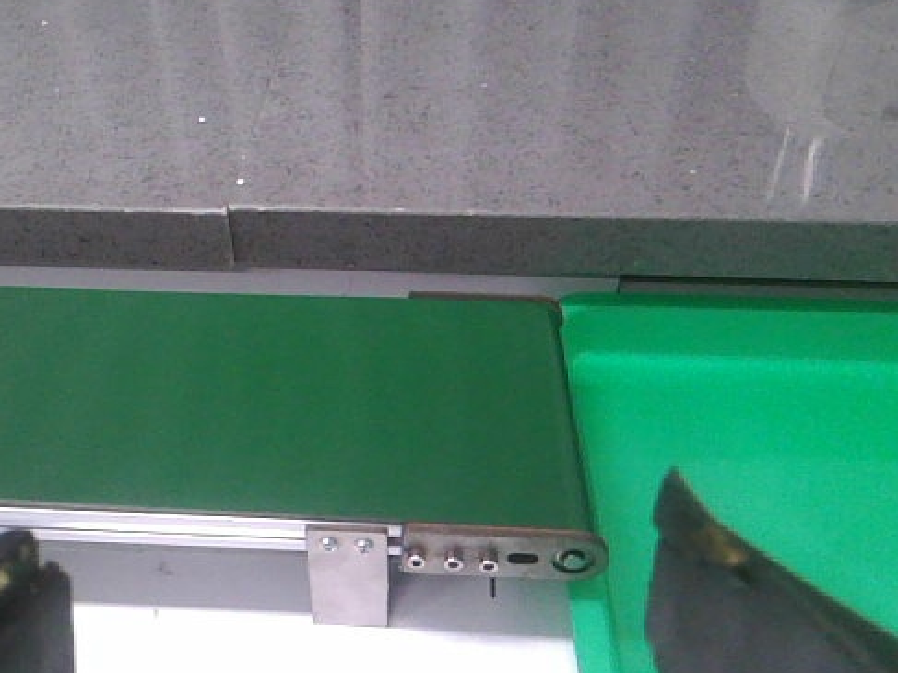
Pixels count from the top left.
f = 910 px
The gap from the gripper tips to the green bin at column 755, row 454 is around 42 cm.
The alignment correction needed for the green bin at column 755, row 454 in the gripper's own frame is 22 cm to the right and 15 cm down.
